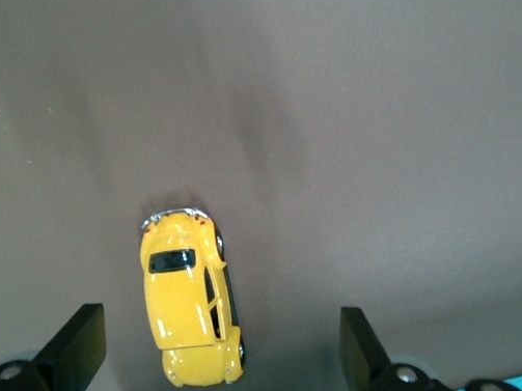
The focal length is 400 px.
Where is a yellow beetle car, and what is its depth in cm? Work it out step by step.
Pixel: (191, 310)
Edge pixels: (171, 209), (207, 385)
Span in pixels = sqrt((207 - 171)^2 + (385 - 209)^2) = 180 px
True span: about 10.6 cm
Depth = focal length * true span / span in pixels = 400 * 10.6 / 180 = 23.6 cm
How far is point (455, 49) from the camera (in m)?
0.216
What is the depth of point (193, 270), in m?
0.219
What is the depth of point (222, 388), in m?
0.260
